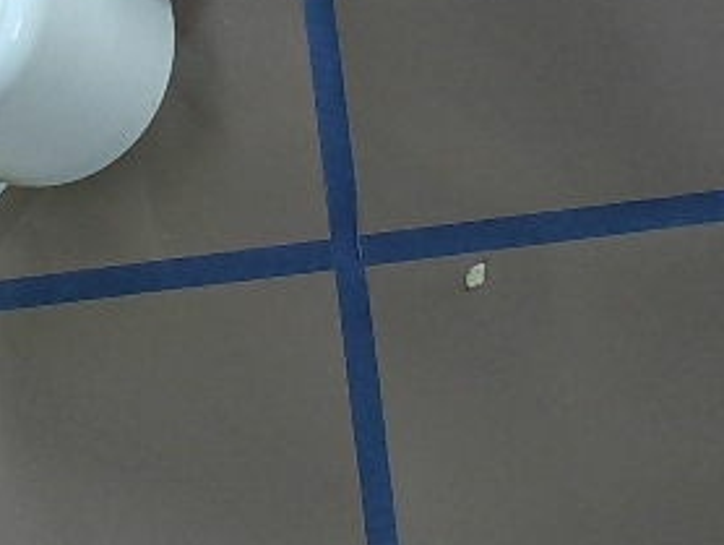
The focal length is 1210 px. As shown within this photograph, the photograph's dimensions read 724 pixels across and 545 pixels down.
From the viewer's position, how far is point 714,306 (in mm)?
374

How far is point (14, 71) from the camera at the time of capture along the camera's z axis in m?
0.238

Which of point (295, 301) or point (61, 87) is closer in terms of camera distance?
point (61, 87)

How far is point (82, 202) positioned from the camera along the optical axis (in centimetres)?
38.6

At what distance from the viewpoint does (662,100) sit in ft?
1.240

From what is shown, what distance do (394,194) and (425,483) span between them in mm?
91

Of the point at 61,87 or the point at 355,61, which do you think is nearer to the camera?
the point at 61,87

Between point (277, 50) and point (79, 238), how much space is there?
8.7 cm

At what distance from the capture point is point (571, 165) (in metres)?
0.378

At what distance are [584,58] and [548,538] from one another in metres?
0.149

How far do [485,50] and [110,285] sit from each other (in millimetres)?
139

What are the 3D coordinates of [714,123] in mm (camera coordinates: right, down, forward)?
(108, -46, 377)

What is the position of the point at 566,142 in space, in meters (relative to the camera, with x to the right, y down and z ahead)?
(0.063, -0.040, 0.379)

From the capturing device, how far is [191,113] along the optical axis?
1.265 ft

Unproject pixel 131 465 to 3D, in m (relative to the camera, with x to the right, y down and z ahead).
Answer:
(-0.073, 0.061, 0.381)

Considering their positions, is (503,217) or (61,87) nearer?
(61,87)

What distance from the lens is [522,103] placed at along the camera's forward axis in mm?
380

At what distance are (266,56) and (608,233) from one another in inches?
4.75

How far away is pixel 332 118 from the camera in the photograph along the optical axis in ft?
1.257

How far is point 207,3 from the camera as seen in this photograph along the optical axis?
387 millimetres

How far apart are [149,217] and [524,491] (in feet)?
0.478
